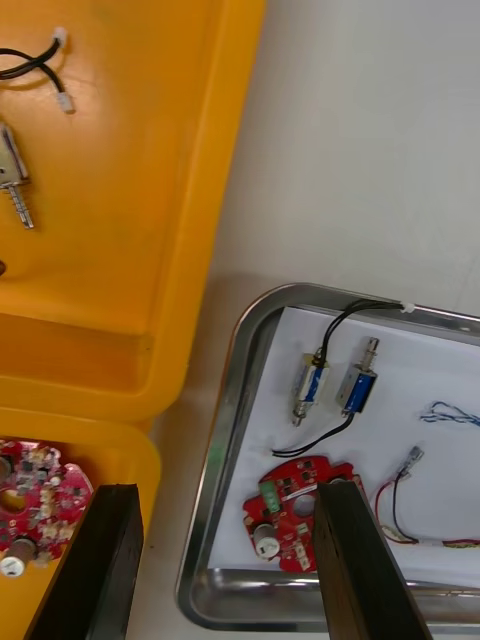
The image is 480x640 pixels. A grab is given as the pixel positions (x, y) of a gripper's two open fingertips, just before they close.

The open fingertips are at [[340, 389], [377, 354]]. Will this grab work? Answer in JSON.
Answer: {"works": false, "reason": "too_narrow"}

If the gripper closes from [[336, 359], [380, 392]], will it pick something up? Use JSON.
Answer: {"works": true}

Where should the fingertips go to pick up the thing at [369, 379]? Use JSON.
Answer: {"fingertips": [[334, 365], [382, 378]]}

